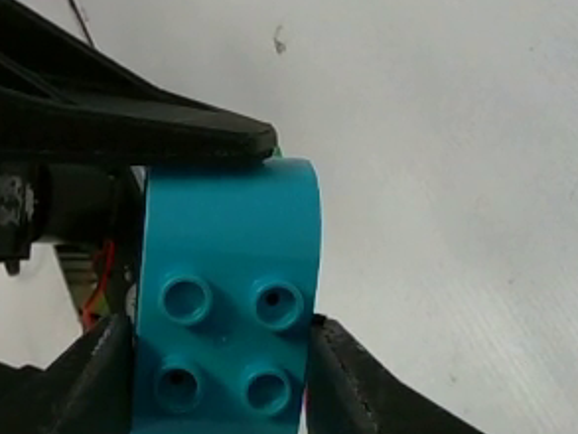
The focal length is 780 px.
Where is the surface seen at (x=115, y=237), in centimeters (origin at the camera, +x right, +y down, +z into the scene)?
(-12.6, 1.5, 55.4)

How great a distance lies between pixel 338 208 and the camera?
420 mm

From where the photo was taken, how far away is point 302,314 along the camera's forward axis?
139mm

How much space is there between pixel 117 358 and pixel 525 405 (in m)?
0.260

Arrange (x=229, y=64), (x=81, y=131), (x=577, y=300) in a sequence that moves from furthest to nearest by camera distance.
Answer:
(x=229, y=64)
(x=577, y=300)
(x=81, y=131)

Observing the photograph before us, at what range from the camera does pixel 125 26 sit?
573 mm

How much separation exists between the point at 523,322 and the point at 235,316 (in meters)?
0.237

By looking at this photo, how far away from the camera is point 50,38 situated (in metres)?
0.165

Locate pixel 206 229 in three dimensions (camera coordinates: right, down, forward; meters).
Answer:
(-0.015, 0.002, 0.136)

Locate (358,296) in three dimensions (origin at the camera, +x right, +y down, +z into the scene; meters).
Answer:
(0.035, 0.041, 0.408)

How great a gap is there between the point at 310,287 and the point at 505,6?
26.2 centimetres

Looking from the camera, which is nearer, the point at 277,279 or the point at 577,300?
the point at 277,279

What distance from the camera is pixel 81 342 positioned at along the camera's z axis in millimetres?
126

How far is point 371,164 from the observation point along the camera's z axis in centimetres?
40.7

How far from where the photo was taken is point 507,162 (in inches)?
13.95

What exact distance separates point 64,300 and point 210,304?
1.658 ft

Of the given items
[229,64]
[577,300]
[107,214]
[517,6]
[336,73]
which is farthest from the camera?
[107,214]

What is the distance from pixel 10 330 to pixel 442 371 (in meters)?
0.435

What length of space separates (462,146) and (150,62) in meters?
0.263

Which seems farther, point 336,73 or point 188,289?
point 336,73

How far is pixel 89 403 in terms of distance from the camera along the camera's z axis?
0.326 ft

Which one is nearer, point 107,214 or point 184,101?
point 184,101

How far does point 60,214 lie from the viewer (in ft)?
1.687
